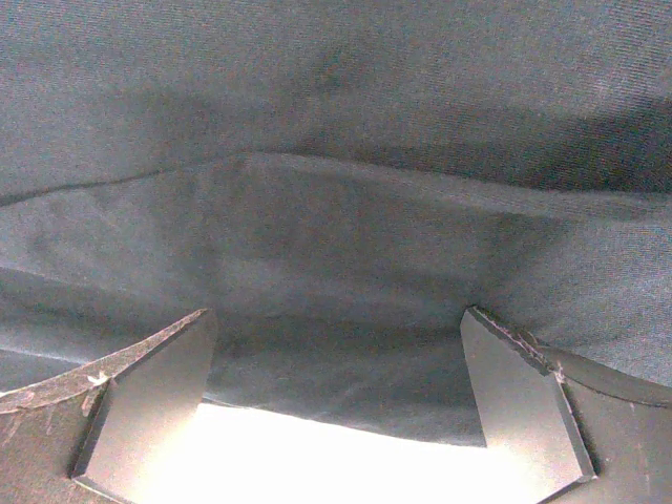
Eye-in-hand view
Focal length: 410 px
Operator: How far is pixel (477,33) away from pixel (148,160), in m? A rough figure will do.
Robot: about 0.11 m
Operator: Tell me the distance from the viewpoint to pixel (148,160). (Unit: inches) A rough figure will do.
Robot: about 5 in
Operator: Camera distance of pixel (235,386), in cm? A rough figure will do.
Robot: about 17 cm
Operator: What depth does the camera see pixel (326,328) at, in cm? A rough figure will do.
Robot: about 16 cm
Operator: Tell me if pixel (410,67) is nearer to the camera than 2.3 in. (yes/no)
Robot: no
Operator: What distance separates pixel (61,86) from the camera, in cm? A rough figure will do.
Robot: about 13 cm
